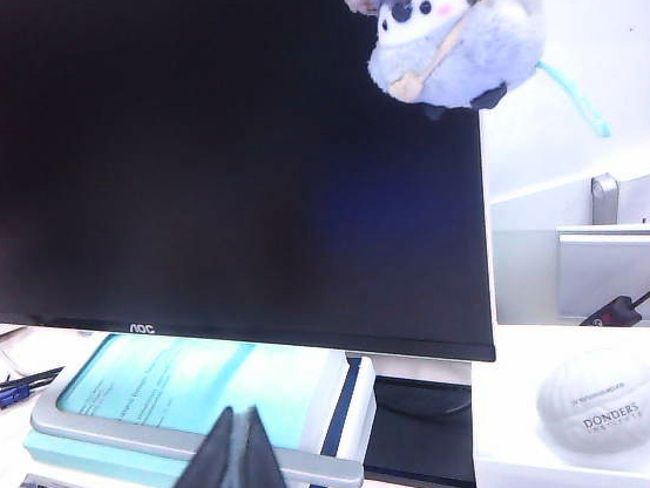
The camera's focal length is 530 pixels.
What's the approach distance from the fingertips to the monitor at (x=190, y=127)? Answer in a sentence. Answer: Moving straight along its axis, the tool tip reaches the level of the monitor at (x=190, y=127) after 22.1 centimeters.
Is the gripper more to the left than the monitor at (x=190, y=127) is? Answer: Nope.
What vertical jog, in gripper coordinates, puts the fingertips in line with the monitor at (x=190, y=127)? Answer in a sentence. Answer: The up/down offset of the monitor at (x=190, y=127) from the tool axis, in the gripper frame, is 3.8 centimeters down.
